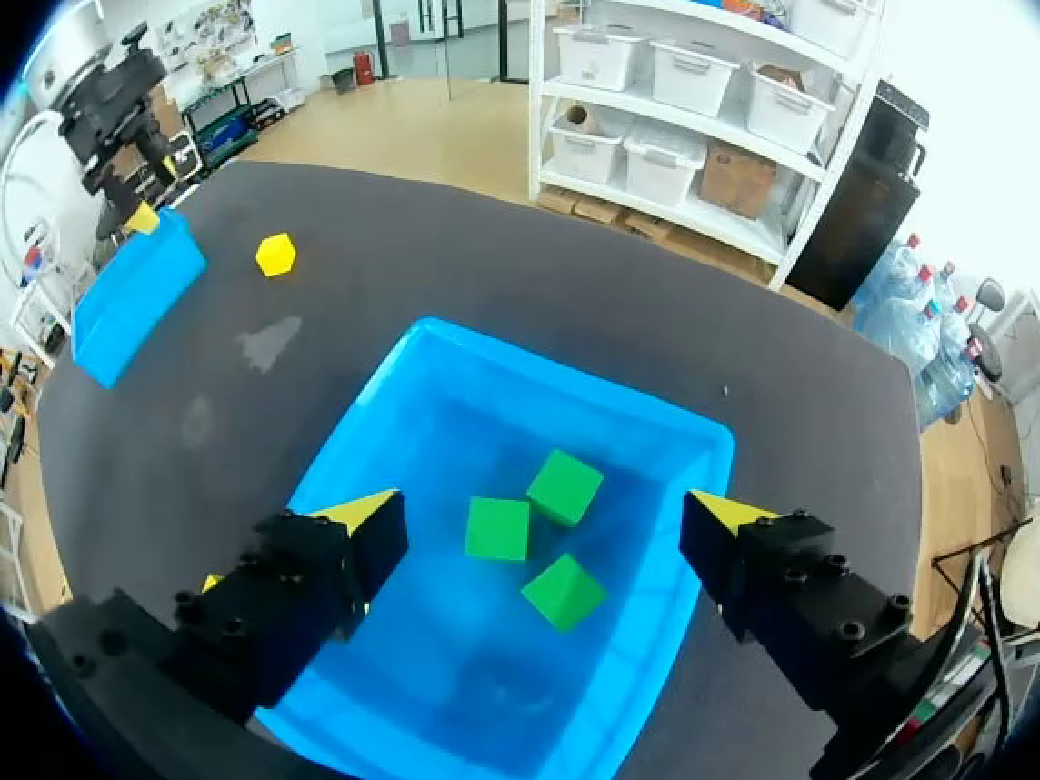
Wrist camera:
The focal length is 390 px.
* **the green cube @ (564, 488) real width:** 2.9 centimeters
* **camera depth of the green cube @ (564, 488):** 18.3 centimeters
